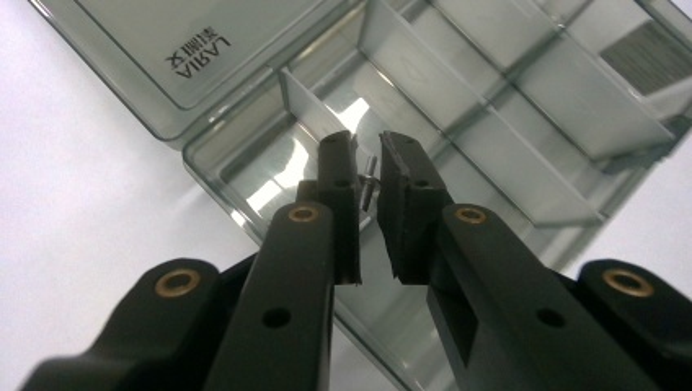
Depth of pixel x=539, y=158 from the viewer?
That's 5.4 inches.
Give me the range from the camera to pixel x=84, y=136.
It's 6.3 inches away.
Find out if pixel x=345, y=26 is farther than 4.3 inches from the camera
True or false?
true
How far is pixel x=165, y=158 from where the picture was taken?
Around 6.4 inches.
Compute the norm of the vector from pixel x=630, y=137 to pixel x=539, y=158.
Estimated: 2.3 inches.
